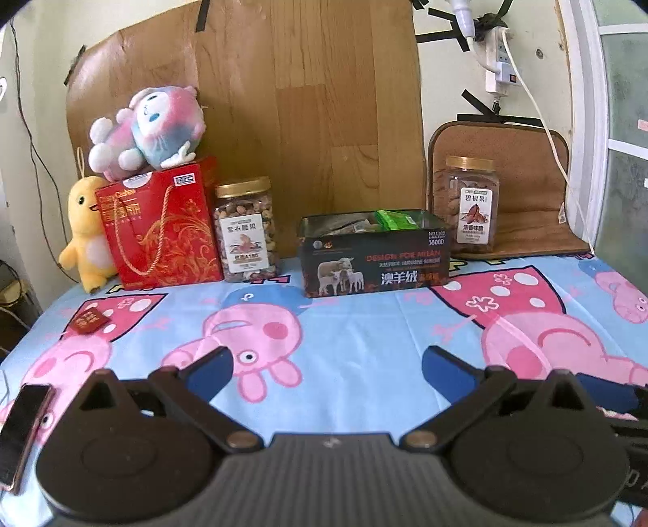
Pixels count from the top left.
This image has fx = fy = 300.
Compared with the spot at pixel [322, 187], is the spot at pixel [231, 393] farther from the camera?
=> No
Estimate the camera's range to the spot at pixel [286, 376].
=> 26.5cm
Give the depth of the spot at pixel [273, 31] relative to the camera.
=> 38.5cm
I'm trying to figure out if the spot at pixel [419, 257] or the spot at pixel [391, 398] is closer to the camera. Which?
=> The spot at pixel [391, 398]
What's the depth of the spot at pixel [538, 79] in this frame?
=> 42.5cm
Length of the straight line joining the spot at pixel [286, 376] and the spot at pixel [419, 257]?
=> 22.1cm
